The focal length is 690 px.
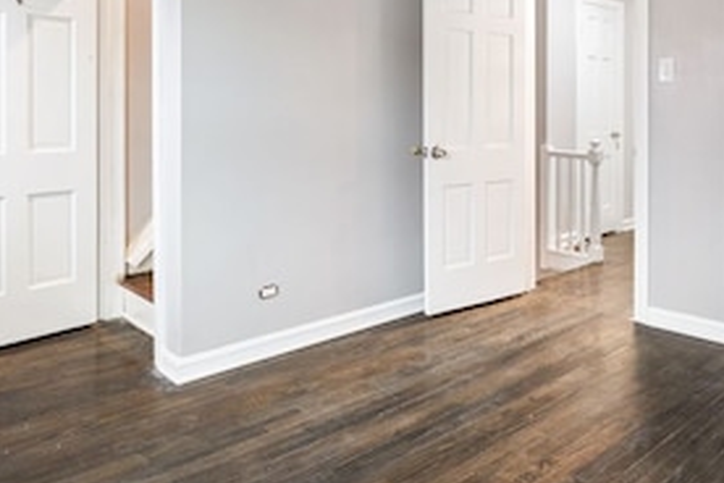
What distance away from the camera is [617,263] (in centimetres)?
510

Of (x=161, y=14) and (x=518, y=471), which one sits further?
(x=161, y=14)

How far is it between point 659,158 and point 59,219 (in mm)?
3111

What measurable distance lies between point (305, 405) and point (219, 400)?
0.36 m

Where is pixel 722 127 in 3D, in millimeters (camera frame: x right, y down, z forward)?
(1802, -569, 3190)

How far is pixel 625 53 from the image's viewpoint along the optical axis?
6165 mm

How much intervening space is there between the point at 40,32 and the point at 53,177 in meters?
0.72

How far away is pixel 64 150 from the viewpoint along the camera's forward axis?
3632 mm

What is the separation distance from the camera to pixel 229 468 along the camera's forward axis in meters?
2.45

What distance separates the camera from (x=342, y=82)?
3.51 meters

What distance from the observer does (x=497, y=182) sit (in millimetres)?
4029

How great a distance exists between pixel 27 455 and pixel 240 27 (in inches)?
72.2

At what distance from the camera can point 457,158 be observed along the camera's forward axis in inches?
151

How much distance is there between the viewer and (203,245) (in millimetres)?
3134

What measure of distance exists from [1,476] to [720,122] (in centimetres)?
328

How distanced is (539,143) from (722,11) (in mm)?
1945

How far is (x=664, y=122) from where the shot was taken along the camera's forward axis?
3.41m

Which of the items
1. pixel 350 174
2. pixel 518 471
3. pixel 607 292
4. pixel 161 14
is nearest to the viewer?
pixel 518 471

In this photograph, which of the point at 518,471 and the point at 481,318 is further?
the point at 481,318

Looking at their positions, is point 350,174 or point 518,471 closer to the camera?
point 518,471

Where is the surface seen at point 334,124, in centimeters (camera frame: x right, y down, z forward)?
(-13, -62, 351)

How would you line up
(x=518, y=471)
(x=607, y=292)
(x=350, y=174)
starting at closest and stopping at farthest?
(x=518, y=471) < (x=350, y=174) < (x=607, y=292)

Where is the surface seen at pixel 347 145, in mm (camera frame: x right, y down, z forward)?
(-60, -521, 3584)
